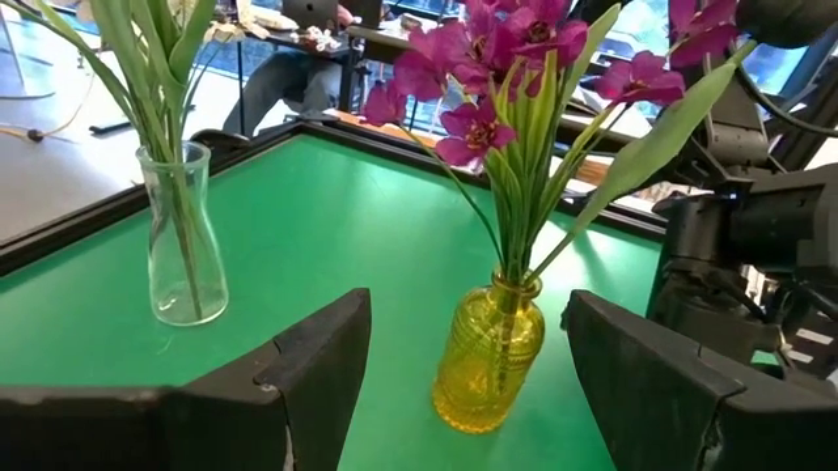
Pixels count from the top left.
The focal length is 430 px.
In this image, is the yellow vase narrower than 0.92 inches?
No
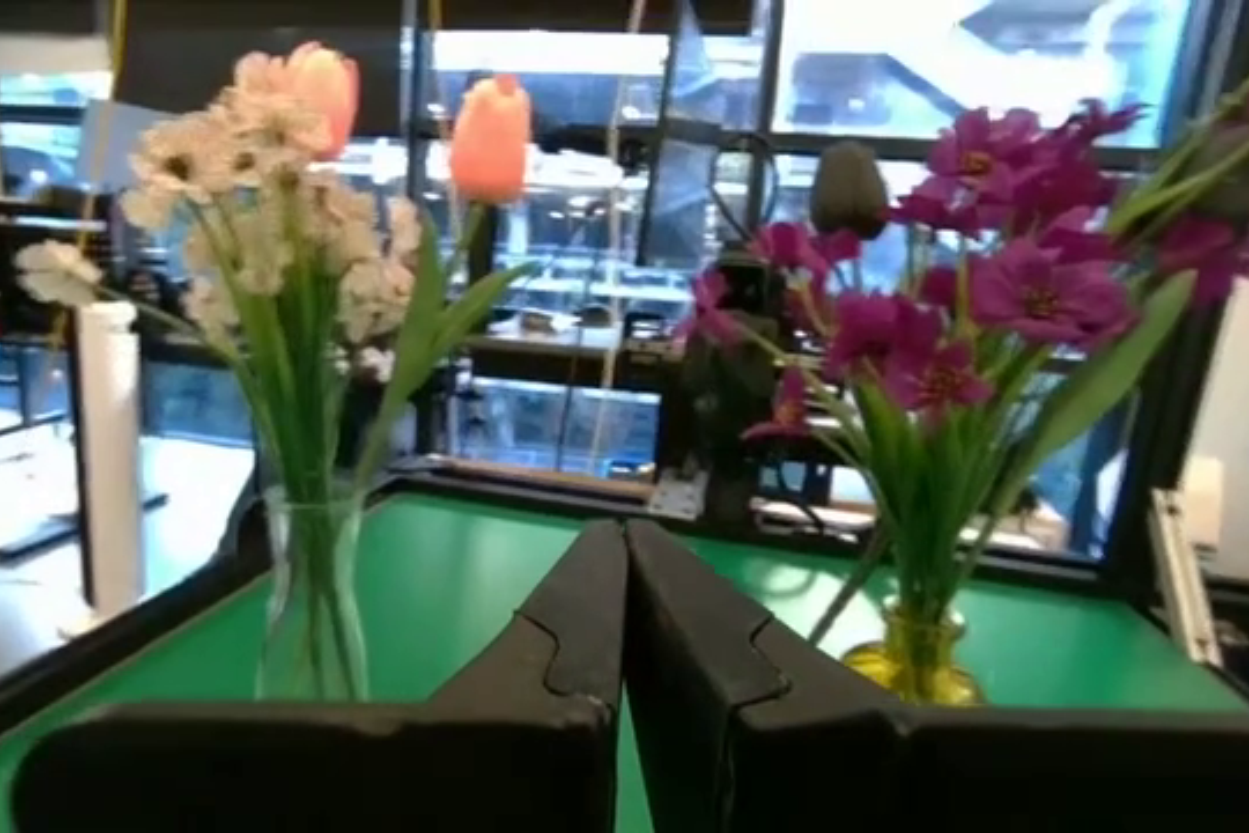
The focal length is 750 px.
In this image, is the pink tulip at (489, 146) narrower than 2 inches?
Yes
